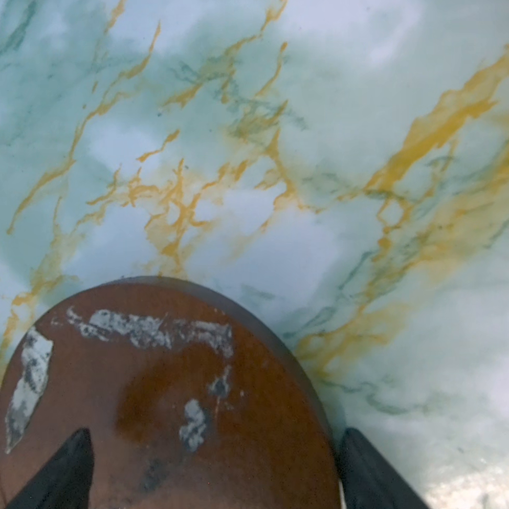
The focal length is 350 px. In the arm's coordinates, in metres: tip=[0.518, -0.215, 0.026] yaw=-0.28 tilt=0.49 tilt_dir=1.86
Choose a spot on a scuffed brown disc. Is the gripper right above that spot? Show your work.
Scuffed brown disc: at (213, 496)
Going straight down, the gripper lands at: (212, 441)
Offset right in the picture: about -0.001 m
Offset up in the picture: about -0.016 m
Picture right, in the arm's axes = (cos(yaw), sin(yaw)) = (cos(-0.28), sin(-0.28)) = (0.961, -0.276)
Picture up, in the arm's axes = (-sin(yaw), cos(yaw)) = (0.276, 0.961)
Move = offset right * picture right + offset up * picture up = -0.001 * (0.961, -0.276) + (-0.016) * (0.276, 0.961) = (-0.005, -0.015) m
New position = tip + move = (0.518, -0.215) + (-0.005, -0.015) = (0.513, -0.230) m
Length of the move = sqrt((-0.005)^2 + (-0.015)^2) = 0.016 m
Lined up (within 0.02 m)? 0.016 < 0.02, so yes
